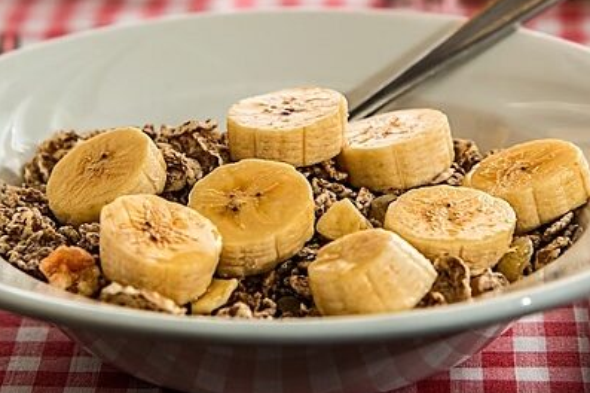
Guess how far the granola cereal near (251, 295) is from the lens. I need it in meters. Reply in plain English.
Answer: Measured from the camera, the granola cereal near (251, 295) is 0.533 m away.
Checking: how far is the spot at (168, 268) from my camera right now in meters? Reply in plain English.
Answer: From where the picture was taken, the spot at (168, 268) is about 0.522 m away.
Work out how far the banana slice near (256, 213) is from the granola cereal near (251, 295). I need it in meters. Reply in plain English.
Answer: The distance separating the banana slice near (256, 213) and the granola cereal near (251, 295) is roughly 0.021 m.
What's the distance between the spot at (583, 128) and the spot at (223, 234) in meters? Reply in plain English.
Answer: The straight-line distance between the spot at (583, 128) and the spot at (223, 234) is 0.107 m.
